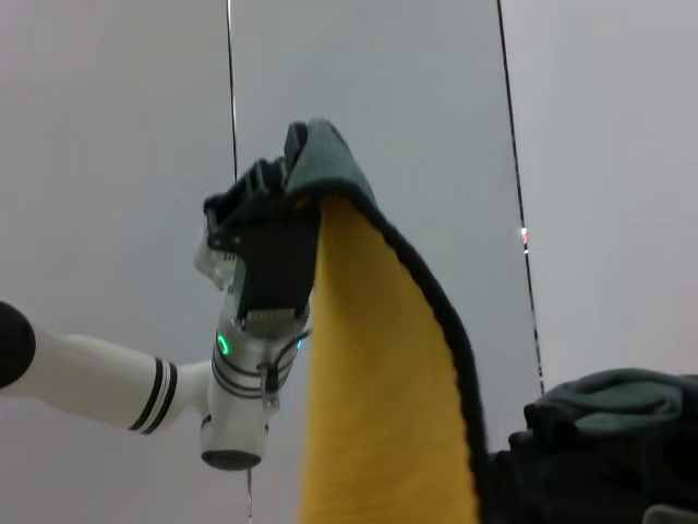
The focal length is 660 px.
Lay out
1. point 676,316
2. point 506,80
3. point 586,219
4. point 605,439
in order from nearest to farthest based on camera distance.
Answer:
point 605,439 < point 676,316 < point 586,219 < point 506,80

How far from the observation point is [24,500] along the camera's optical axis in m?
0.727

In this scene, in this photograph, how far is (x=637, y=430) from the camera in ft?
1.625

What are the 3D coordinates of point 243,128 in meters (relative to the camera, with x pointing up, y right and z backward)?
(0.178, -0.147, -0.868)

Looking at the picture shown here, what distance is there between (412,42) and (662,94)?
38.4 cm

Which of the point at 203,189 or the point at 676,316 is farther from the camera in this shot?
the point at 203,189

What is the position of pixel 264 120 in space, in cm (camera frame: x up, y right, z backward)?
(19.0, -12.2, -87.9)

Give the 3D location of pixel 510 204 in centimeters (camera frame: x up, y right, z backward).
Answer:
(8.5, 22.4, -95.6)

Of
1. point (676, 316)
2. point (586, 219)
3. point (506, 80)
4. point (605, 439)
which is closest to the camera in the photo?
point (605, 439)

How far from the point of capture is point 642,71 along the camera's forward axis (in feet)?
2.399

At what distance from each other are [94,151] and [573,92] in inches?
23.65

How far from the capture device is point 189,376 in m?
0.525

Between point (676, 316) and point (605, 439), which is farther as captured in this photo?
point (676, 316)

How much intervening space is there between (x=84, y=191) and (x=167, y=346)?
0.211m

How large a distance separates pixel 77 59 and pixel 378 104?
391mm

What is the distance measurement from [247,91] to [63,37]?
227 mm

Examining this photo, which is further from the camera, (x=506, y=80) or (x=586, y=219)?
(x=506, y=80)

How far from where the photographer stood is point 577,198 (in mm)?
848

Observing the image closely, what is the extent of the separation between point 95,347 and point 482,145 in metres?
0.658

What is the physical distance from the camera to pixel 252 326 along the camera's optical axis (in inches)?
17.76

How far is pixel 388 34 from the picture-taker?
0.956m

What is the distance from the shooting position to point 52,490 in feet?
2.416

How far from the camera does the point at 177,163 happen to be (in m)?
0.835
